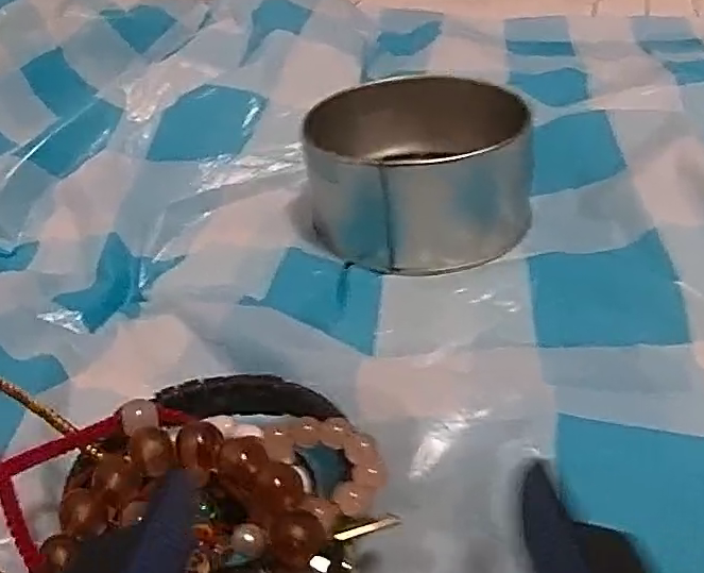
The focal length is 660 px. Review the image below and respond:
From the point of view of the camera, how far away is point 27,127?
0.435 m

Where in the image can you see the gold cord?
(3, 387)

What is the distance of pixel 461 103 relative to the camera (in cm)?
30.8

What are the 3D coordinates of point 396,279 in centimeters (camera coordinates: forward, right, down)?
(26.3, 1.8, -0.3)

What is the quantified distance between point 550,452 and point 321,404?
0.206ft

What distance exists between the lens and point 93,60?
507 mm

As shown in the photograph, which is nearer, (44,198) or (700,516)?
(700,516)

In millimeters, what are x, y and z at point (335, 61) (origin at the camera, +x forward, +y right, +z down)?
(381, -10, -137)

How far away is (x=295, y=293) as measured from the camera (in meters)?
0.262

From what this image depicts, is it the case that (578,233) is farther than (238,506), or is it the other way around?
(578,233)

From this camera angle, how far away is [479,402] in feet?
0.586

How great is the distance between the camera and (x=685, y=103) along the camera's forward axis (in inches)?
12.97

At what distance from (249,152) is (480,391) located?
0.206m

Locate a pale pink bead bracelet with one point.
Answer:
(353, 461)

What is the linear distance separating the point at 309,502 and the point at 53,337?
157 mm

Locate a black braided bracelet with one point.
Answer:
[235, 390]

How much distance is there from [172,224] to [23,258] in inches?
3.62

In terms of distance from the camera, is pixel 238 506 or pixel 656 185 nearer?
pixel 238 506

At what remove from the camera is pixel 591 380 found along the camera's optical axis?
0.655 feet

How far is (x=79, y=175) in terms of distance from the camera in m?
0.343

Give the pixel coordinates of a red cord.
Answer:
[13, 504]
